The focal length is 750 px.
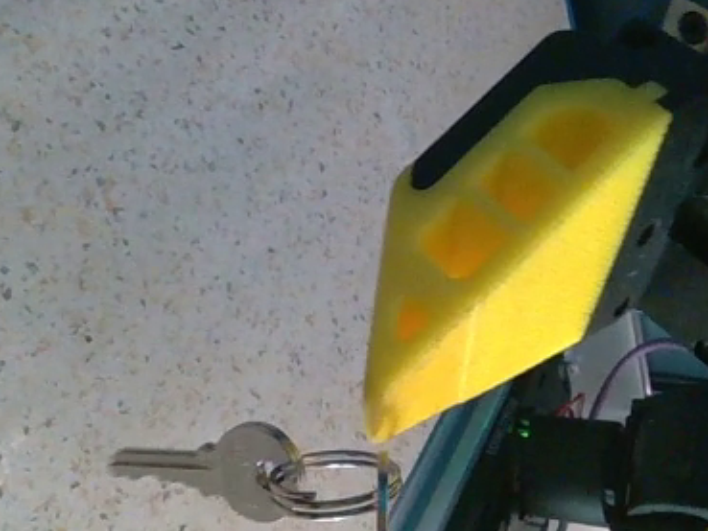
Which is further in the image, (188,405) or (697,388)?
(697,388)

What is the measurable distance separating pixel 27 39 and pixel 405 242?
5.27 inches

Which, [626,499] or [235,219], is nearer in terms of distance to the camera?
[235,219]

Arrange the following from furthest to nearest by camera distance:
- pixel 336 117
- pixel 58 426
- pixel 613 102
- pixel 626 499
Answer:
1. pixel 626 499
2. pixel 336 117
3. pixel 58 426
4. pixel 613 102

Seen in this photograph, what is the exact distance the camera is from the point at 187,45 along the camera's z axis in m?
0.245

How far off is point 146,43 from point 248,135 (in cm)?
4.9

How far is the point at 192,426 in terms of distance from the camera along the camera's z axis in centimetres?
24.1

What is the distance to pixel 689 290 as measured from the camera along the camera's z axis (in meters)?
0.150

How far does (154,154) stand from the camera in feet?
0.762

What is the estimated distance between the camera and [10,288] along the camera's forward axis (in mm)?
191

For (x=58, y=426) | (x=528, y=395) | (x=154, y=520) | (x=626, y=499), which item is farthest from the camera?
(x=528, y=395)

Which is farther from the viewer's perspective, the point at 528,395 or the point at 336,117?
the point at 528,395

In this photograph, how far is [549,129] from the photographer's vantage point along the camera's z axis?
11.9 cm

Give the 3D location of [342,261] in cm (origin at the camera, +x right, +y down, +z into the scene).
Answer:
(-0.5, -0.1, 31.6)

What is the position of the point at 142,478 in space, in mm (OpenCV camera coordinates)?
(-64, 65, 224)

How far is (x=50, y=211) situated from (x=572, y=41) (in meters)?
0.142

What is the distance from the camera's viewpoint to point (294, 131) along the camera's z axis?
290mm

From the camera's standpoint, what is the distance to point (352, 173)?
32.2 centimetres

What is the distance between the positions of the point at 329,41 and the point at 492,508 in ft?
0.891

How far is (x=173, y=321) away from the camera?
0.237m

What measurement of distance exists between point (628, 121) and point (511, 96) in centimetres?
1.9

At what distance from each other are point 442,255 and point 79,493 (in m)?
0.143

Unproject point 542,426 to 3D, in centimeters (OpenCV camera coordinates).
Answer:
(11.3, 9.7, 44.1)
